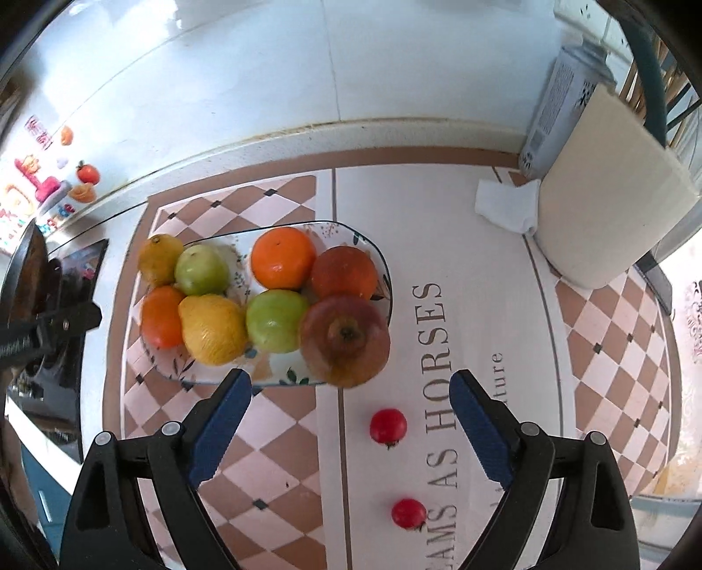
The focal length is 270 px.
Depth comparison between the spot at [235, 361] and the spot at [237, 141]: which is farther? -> the spot at [237, 141]
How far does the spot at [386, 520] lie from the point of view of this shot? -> 7.2 in
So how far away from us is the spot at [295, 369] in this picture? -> 8.8 in
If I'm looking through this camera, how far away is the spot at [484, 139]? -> 12.2 in
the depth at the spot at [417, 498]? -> 7.4 in
